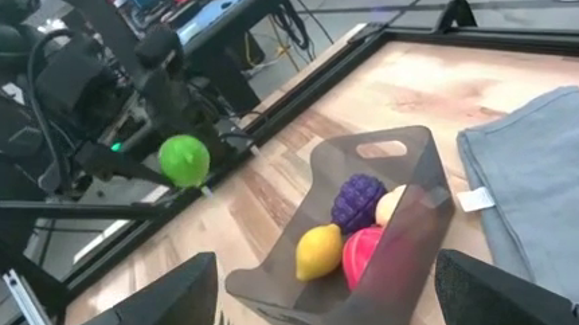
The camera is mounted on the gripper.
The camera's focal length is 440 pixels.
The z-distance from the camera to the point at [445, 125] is 51 centimetres.
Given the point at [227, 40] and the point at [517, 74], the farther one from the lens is the point at [227, 40].
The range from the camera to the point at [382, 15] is 356 centimetres.
